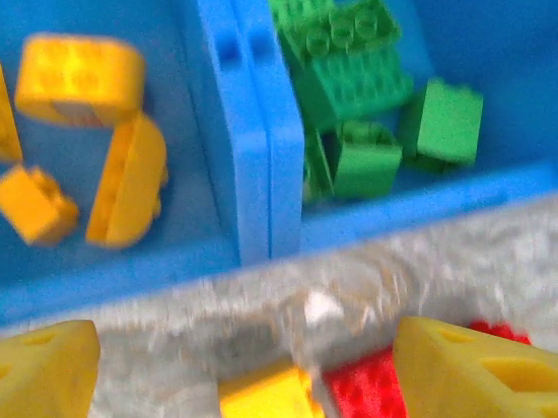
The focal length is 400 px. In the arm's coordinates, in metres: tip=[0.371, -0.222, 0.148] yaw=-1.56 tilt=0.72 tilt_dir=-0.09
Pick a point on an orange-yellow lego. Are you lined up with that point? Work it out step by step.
Orange-yellow lego: pixel (26, 196)
Going straight down, the gripper lands at: (223, 318)
Error right in the image ≈ -0.094 m
Error up in the image ≈ 0.056 m
Image right, in the arm's axes = (cos(yaw), sin(yaw)) = (cos(-1.56), sin(-1.56)) = (0.011, -1.000)
Image up, in the arm's axes = (-sin(yaw), cos(yaw)) = (1.000, 0.011)
Move = error right × image right + error up × image up = -0.094 × (0.011, -1.000) + 0.056 × (1.000, 0.011) = (0.055, 0.095) m
New position = tip + move = (0.371, -0.222) + (0.055, 0.095) = (0.426, -0.127) m
Length of the move = √(0.055² + 0.095²) = 0.110 m
Lined up (within 0.02 m)? 0.110 ≥ 0.02, so no
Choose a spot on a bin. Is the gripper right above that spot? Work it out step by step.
Bin: pixel (473, 10)
Going straight down, the gripper lands at: (223, 318)
Error right in the image ≈ 0.128 m
Error up in the image ≈ 0.156 m
Image right, in the arm's axes = (cos(yaw), sin(yaw)) = (cos(-1.56), sin(-1.56)) = (0.011, -1.000)
Image up, in the arm's axes = (-sin(yaw), cos(yaw)) = (1.000, 0.011)
Move = error right × image right + error up × image up = 0.128 × (0.011, -1.000) + 0.156 × (1.000, 0.011) = (0.157, -0.126) m
New position = tip + move = (0.371, -0.222) + (0.157, -0.126) = (0.528, -0.348) m
Length of the move = √(0.157² + (-0.126)²) = 0.201 m
Lined up (within 0.02 m)? 0.201 ≥ 0.02, so no
